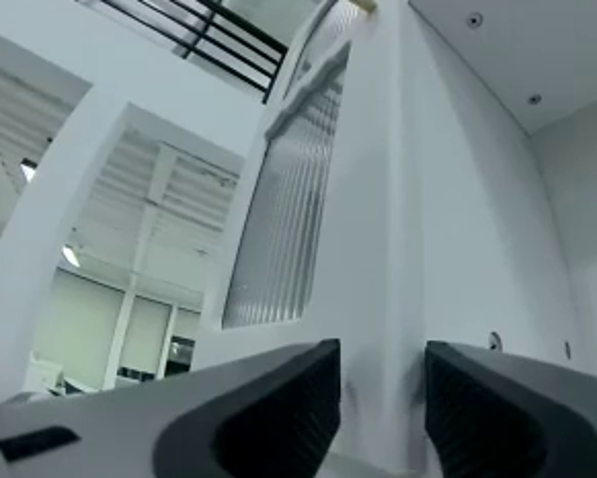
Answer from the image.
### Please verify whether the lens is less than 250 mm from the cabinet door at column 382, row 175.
yes

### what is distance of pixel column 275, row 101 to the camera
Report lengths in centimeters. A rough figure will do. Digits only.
46

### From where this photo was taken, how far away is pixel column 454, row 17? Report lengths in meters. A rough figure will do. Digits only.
0.21

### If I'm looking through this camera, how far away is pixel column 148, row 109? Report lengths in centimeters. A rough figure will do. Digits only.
164

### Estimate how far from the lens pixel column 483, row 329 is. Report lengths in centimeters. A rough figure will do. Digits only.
13

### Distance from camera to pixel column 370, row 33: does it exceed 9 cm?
yes

